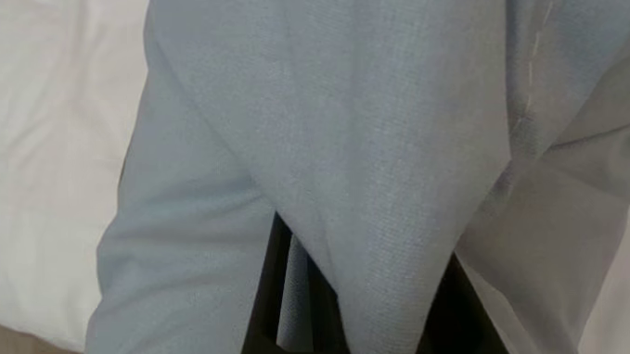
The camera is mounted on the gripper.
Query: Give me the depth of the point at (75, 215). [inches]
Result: 20.4
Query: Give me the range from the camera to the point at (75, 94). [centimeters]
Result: 55.4
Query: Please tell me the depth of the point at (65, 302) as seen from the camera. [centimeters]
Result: 50.7
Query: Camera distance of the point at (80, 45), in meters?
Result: 0.569
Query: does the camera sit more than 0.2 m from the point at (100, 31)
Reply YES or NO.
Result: YES
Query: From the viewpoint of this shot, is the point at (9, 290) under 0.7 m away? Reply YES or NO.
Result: YES
